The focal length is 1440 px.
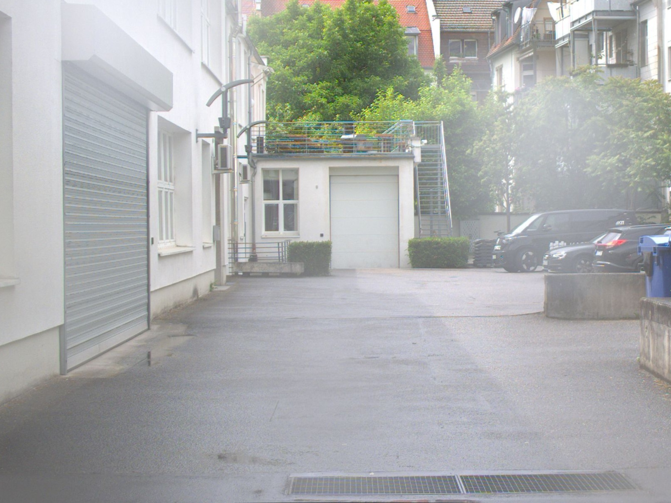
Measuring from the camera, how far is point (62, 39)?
46.4 feet

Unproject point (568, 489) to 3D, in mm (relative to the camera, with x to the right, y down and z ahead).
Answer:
(1450, 1469, 8923)

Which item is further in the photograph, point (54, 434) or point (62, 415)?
point (62, 415)

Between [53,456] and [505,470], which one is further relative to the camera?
[53,456]

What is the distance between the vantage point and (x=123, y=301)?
17809 mm

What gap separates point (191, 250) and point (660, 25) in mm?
43623

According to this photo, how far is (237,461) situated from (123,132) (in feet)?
27.3

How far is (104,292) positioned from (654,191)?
4850 cm

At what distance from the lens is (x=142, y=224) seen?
19.3m

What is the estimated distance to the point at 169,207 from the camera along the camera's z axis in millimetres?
21776

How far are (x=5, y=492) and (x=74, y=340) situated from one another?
19.4 ft

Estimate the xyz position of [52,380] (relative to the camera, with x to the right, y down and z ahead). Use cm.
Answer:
(-269, 122, 1371)

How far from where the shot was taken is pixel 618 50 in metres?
69.3

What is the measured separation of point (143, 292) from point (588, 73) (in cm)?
5094

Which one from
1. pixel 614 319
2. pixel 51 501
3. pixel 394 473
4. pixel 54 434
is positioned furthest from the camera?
pixel 614 319

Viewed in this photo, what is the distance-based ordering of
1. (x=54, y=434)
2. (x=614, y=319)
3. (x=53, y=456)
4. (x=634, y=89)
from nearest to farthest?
1. (x=53, y=456)
2. (x=54, y=434)
3. (x=614, y=319)
4. (x=634, y=89)

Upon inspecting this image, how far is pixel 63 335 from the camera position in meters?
14.1

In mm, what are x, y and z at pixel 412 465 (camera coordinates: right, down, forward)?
(525, 1440, 9755)

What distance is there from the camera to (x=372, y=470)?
966 cm

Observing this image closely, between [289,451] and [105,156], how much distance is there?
7003 mm

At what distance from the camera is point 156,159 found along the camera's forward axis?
68.3 feet

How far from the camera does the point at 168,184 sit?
21780 mm
